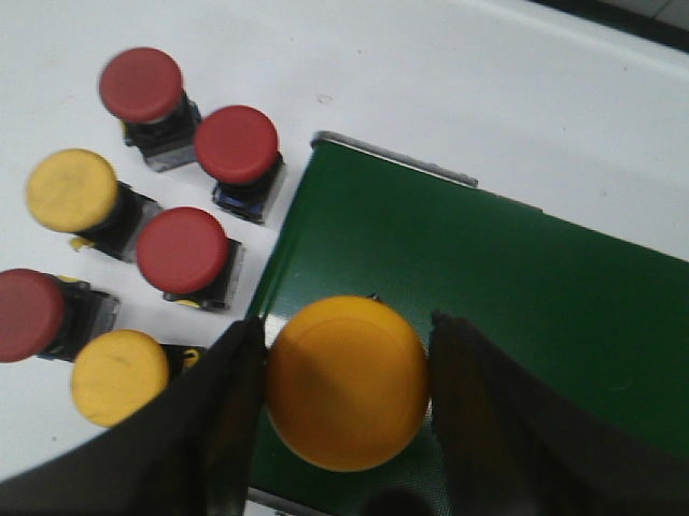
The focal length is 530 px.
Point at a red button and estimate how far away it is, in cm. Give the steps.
Location: (32, 303)
Endpoints: (32, 270), (32, 355)
Size in the image = 355 - 270 = 85 px
Physical size ≈ 3.5 cm
Distance = focal length * physical size / size in the image = 530 * 3.5 / 85 = 21.8 cm
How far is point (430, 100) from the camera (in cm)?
33.1
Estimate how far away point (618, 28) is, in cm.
35.4
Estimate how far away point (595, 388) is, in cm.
22.7
